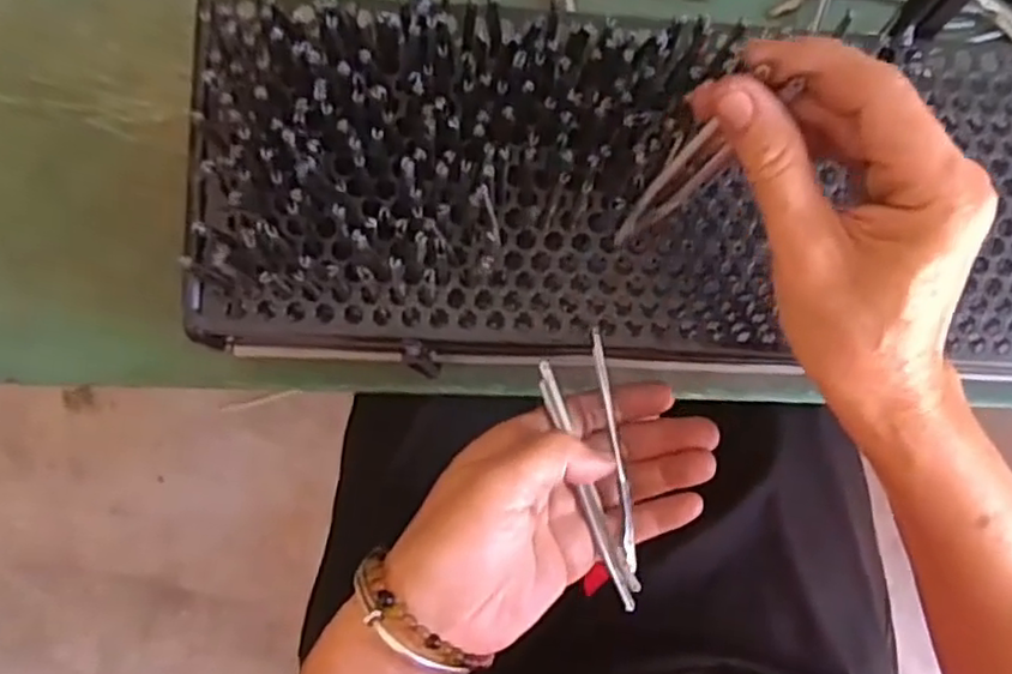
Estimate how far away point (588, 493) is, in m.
0.334
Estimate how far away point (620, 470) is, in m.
0.338
